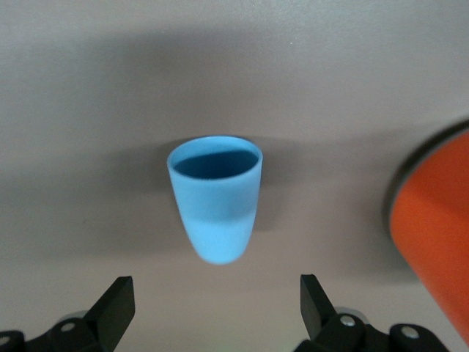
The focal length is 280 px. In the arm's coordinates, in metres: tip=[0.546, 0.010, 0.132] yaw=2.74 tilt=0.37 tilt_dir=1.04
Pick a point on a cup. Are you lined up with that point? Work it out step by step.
Cup: pixel (214, 169)
Going straight down, the gripper lands at: (226, 210)
Offset right in the picture ~ -0.016 m
Offset up in the picture ~ 0.006 m
Picture right, in the arm's axes = (cos(yaw), sin(yaw)) = (cos(2.74), sin(2.74)) = (-0.920, 0.391)
Picture up, in the arm's axes = (-sin(yaw), cos(yaw)) = (-0.391, -0.920)
Move = offset right * picture right + offset up * picture up = -0.016 * (-0.920, 0.391) + 0.006 * (-0.391, -0.920) = (0.012, -0.012) m
New position = tip + move = (0.546, 0.010) + (0.012, -0.012) = (0.558, -0.002) m
Length of the move = sqrt(0.012**2 + (-0.012)**2) = 0.017 m
Lined up (within 0.02 m)? 0.017 < 0.02, so yes
